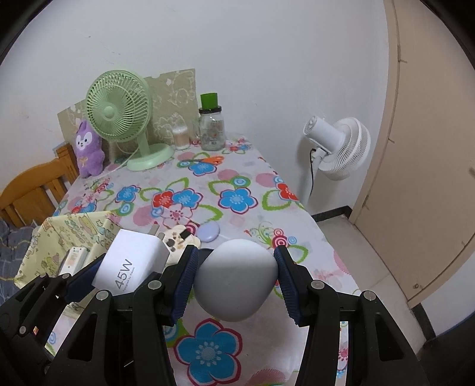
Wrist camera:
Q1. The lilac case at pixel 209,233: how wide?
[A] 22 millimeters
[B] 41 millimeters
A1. [B]

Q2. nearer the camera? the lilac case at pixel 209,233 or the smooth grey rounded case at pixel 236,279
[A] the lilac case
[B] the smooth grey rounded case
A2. [B]

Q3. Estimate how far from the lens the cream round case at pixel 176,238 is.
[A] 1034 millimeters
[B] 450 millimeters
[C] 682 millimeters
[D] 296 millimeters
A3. [D]

